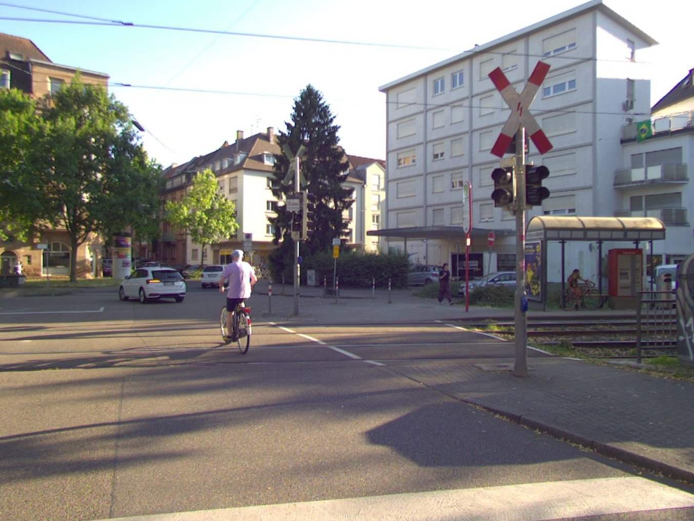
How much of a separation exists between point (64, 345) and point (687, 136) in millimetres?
38938

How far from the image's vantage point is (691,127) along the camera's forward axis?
3430 cm

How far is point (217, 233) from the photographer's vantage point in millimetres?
54726

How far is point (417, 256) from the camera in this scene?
4883 centimetres

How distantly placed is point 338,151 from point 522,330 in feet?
90.8

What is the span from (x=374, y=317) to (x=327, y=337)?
430 centimetres

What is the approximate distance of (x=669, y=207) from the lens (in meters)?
35.6

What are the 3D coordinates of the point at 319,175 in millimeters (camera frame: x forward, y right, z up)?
(36266, -1995, 5872)

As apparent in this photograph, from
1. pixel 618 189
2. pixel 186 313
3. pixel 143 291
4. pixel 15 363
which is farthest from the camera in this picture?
pixel 618 189

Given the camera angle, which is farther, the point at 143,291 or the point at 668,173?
the point at 668,173

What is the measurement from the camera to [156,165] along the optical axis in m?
73.3

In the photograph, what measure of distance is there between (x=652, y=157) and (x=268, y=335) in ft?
117

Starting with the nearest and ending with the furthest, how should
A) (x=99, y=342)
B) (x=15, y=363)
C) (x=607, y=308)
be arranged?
1. (x=15, y=363)
2. (x=99, y=342)
3. (x=607, y=308)

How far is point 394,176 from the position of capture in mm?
51275

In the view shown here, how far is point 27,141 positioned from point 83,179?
412 centimetres

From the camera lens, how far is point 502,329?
529 inches

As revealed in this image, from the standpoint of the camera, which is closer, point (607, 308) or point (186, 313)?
point (186, 313)

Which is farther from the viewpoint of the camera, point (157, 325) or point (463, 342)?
point (157, 325)

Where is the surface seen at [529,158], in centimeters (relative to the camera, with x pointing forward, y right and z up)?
(3959, 1390, 761)

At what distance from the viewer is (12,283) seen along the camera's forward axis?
32.5m

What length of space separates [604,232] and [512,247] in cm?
2502

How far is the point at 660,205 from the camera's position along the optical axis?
36242 mm

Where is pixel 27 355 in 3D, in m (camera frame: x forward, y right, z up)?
(8.19, -5.20, -1.50)
